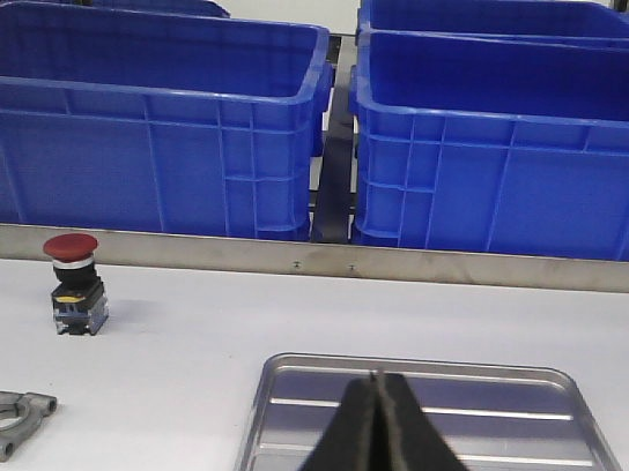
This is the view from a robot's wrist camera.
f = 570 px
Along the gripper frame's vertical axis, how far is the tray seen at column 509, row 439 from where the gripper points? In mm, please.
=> down by 175mm
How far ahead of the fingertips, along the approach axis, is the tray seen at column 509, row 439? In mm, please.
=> 222mm
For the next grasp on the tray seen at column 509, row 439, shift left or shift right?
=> right
